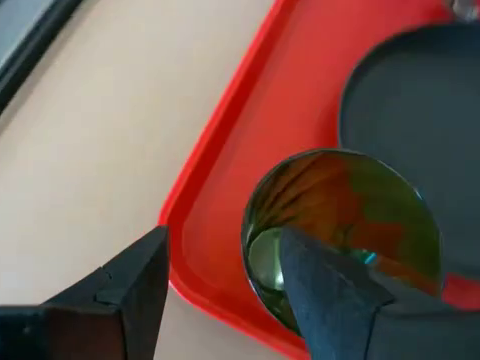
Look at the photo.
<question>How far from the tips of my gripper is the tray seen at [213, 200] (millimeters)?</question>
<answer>191 mm</answer>
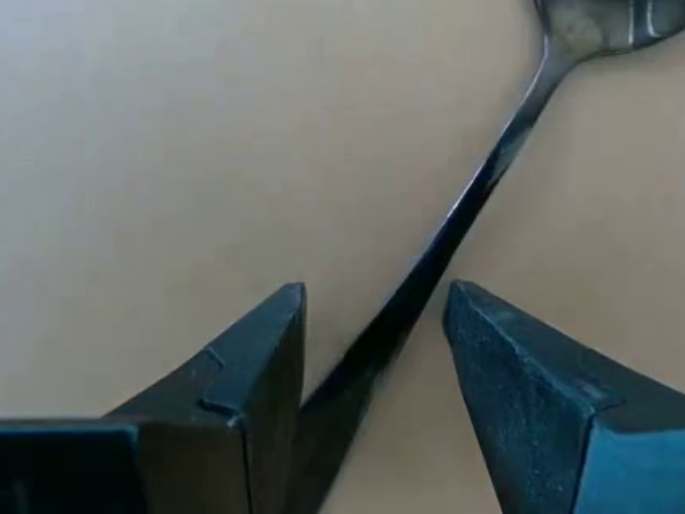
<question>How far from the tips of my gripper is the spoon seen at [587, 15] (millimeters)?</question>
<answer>78 mm</answer>
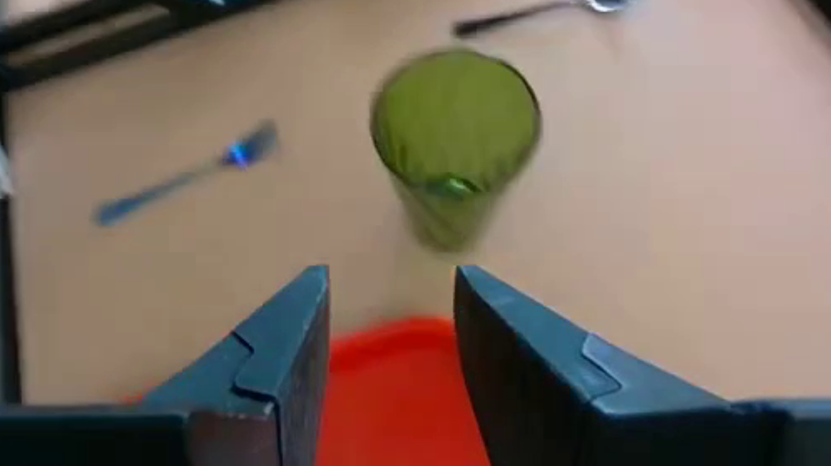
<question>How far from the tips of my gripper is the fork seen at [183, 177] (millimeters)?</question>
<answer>443 mm</answer>
